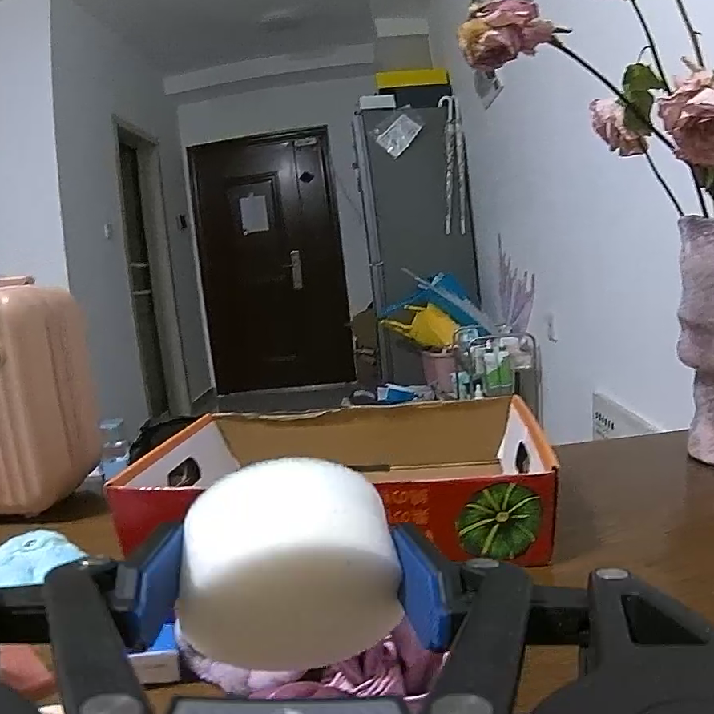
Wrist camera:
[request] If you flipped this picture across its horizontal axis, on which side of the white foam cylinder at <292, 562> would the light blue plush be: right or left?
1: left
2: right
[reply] 1
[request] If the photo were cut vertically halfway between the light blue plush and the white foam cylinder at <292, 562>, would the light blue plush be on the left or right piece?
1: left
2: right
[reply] 1
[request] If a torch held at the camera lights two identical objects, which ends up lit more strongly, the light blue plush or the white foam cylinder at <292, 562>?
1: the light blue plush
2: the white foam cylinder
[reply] 2
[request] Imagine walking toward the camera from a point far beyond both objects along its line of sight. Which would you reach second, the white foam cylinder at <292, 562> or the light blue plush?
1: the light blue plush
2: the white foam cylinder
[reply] 2
